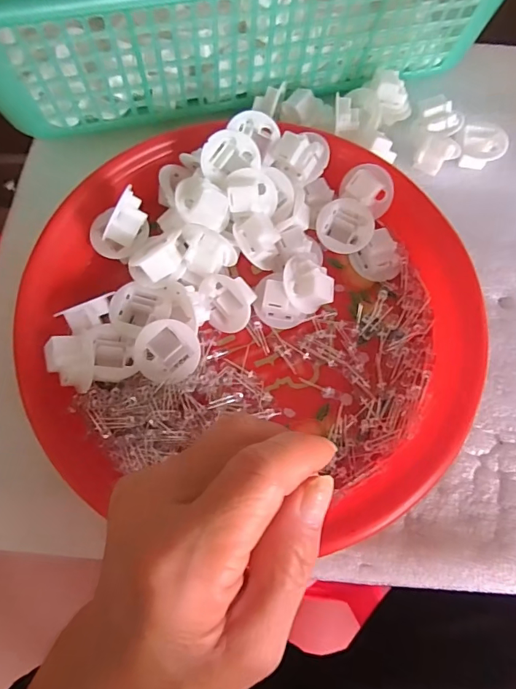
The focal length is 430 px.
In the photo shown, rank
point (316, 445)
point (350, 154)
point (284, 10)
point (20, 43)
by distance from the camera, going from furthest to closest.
point (350, 154)
point (284, 10)
point (20, 43)
point (316, 445)

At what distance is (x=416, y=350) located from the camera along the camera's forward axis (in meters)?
0.242

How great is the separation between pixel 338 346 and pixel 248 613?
0.466 ft

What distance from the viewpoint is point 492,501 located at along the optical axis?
0.225m

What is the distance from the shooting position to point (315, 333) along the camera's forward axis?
0.243m

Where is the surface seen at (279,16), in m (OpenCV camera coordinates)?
(0.012, -0.178, 0.233)

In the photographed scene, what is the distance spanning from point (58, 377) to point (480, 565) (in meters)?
0.233

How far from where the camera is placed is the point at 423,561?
217 millimetres

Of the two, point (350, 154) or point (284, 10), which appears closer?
point (284, 10)

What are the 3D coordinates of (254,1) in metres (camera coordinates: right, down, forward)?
(-0.002, -0.176, 0.220)

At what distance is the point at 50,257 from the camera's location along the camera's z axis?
22.9cm

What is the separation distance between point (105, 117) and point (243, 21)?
102mm

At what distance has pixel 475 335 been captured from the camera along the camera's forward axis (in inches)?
8.77

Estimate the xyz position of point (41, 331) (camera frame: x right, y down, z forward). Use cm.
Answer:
(-11.2, -0.7, 22.1)

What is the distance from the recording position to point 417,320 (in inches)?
9.73

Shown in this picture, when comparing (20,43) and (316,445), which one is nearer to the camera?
(316,445)

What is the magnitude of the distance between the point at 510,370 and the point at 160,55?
0.869 ft

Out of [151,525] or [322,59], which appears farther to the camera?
[322,59]

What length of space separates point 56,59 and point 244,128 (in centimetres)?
10.3

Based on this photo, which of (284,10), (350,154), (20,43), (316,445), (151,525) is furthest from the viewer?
(350,154)

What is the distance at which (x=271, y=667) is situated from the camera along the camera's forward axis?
14.3cm

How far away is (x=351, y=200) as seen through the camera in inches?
9.99

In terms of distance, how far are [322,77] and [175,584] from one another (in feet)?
0.985
